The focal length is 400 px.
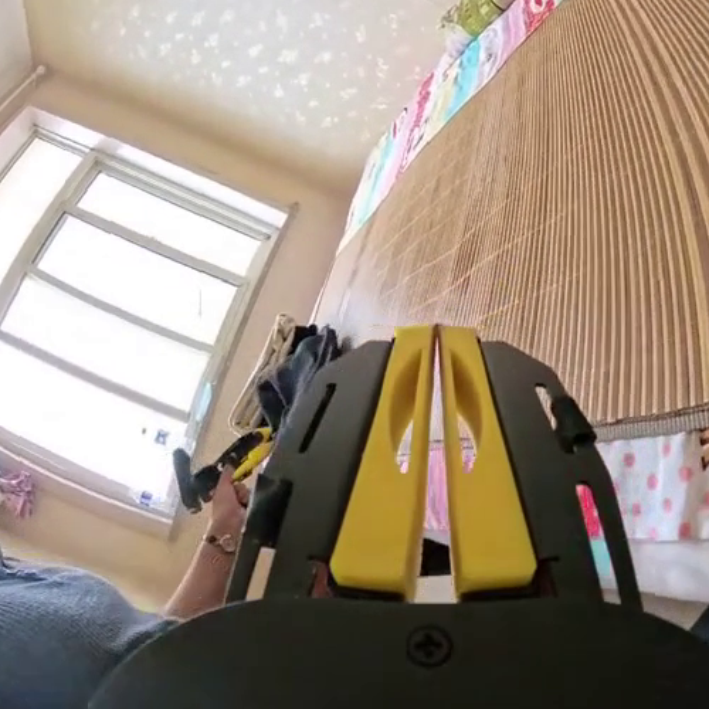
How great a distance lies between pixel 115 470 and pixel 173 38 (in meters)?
1.94

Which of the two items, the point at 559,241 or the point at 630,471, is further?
the point at 559,241

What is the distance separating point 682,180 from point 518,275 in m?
0.18

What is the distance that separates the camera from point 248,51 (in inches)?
55.13

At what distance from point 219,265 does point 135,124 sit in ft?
3.10

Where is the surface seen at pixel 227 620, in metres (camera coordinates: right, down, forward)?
(-0.020, 0.039, 0.051)

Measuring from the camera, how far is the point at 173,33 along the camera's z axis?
1.35m

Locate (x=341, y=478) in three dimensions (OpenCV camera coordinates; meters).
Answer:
(-0.003, 0.024, 0.076)

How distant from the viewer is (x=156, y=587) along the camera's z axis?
1501 mm

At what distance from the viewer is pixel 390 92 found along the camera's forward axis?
1.43 m

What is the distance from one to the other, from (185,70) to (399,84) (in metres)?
1.05

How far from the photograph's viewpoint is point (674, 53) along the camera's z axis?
0.21 m

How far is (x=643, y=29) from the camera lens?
0.849 ft

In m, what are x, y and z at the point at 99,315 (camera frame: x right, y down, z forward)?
(-1.266, -0.177, 1.780)

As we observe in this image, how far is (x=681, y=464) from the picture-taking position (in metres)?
0.15

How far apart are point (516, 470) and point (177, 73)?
222.1cm

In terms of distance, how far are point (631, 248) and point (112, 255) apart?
223.4 cm

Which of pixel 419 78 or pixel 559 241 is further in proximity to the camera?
pixel 419 78

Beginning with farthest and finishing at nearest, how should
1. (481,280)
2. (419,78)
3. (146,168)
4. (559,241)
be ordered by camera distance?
(146,168)
(419,78)
(481,280)
(559,241)

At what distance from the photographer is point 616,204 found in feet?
0.83

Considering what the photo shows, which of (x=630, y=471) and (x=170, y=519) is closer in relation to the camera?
(x=630, y=471)

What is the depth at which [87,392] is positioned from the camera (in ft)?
5.53

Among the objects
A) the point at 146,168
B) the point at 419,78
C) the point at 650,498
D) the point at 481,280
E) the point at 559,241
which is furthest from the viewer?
the point at 146,168
